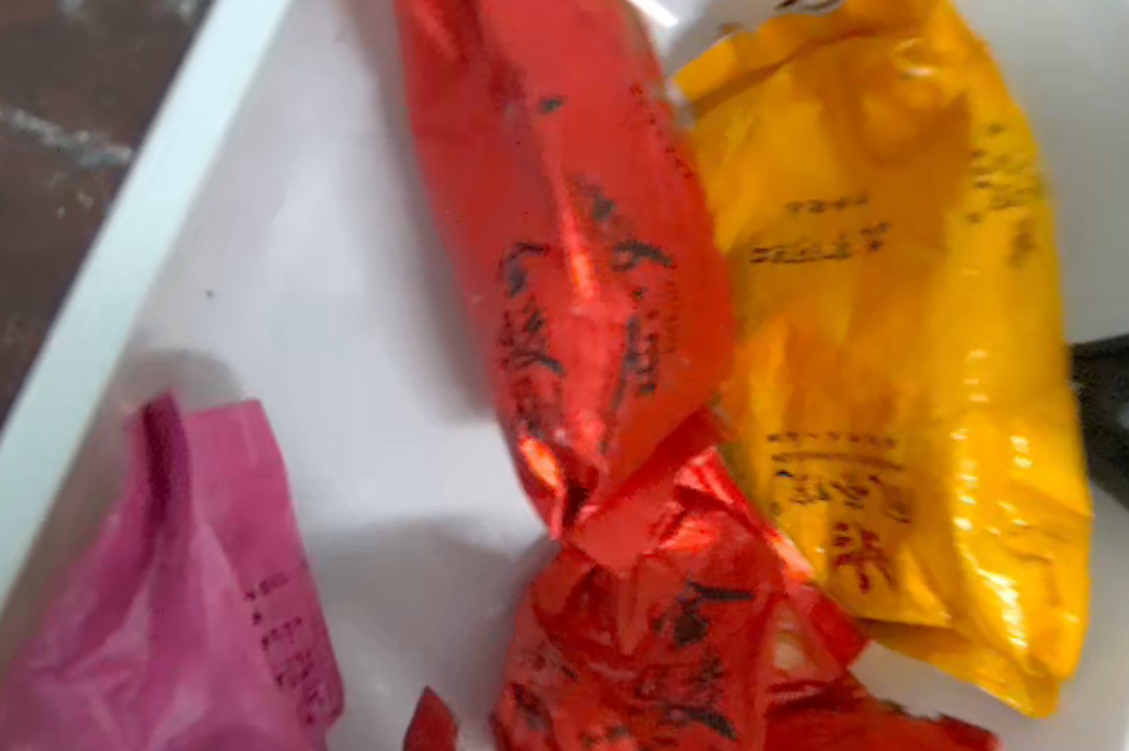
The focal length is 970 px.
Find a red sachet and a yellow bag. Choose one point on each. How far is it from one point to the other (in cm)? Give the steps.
Red sachet: at (560, 175), depth: about 13.4 cm
Yellow bag: at (896, 403), depth: about 15.1 cm
Difference in the image plane: about 6.1 cm
Depth difference = 15.1 - 13.4 = 1.7 cm
Distance = sqrt(difference in the image plane^2 + depth difference^2) = sqrt(6.1^2 + 1.7^2) = 6.3 cm
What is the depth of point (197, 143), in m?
0.09
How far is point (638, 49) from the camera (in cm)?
15.5
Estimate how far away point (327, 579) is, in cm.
16.3
